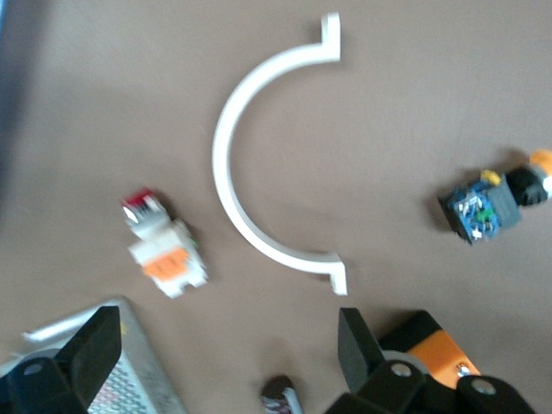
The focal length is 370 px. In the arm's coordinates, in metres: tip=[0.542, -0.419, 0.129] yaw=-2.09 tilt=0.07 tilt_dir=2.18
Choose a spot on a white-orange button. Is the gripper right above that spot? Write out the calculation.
White-orange button: pixel (162, 247)
Where the gripper would land: (245, 240)
Gap right in the image ≈ -0.059 m
Gap up in the image ≈ 0.004 m
Image right, in the arm's axes = (cos(yaw), sin(yaw)) = (cos(-2.09), sin(-2.09)) = (-0.496, -0.868)
Image up, in the arm's axes = (-sin(yaw), cos(yaw)) = (0.868, -0.496)
Move = gap right × image right + gap up × image up = -0.059 × (-0.496, -0.868) + 0.004 × (0.868, -0.496) = (0.033, 0.049) m
Target = tip + move = (0.542, -0.419) + (0.033, 0.049) = (0.575, -0.370) m
Length of the move = √(0.033² + 0.049²) = 0.059 m
Lined up (within 0.02 m)? 0.059 ≥ 0.02, so no
